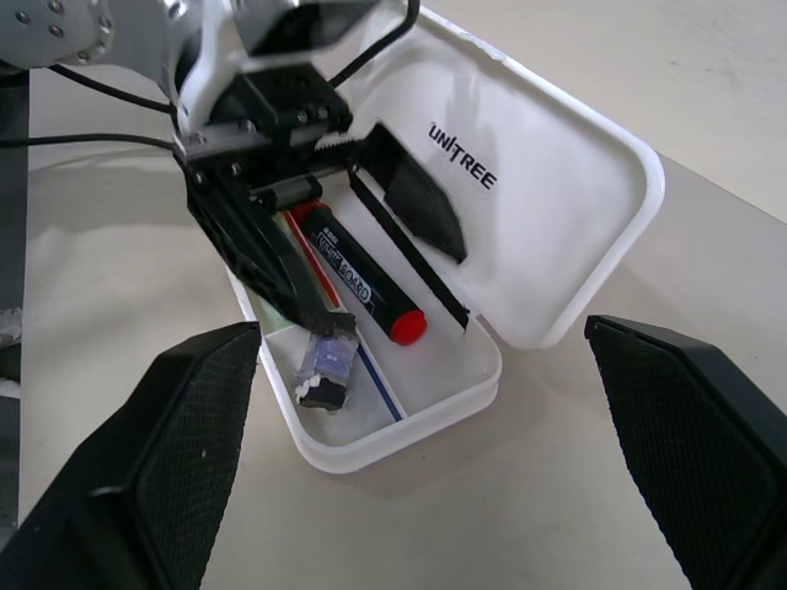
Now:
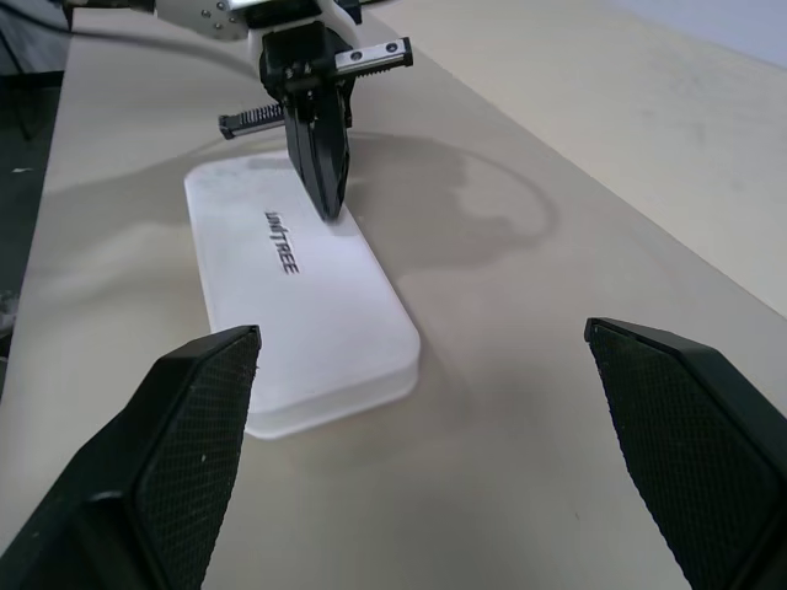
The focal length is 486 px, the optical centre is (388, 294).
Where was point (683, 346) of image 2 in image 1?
on the gripper
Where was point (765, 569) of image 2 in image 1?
on the gripper
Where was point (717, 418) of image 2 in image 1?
on the gripper
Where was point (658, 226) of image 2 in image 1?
[688, 178]
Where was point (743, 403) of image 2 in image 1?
on the gripper
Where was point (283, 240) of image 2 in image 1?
moved
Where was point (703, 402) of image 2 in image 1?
on the gripper
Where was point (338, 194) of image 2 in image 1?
moved
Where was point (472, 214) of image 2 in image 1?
hidden
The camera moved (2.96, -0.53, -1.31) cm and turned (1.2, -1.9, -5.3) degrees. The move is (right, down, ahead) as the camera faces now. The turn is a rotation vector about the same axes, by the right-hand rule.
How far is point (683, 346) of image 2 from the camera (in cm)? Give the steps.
Same point in image 1: it moves with the camera, so can't triangulate
Depth ≈ 7.7 cm
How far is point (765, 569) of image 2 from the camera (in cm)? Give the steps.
Same point in image 1: it moves with the camera, so can't triangulate
Depth ≈ 6.0 cm
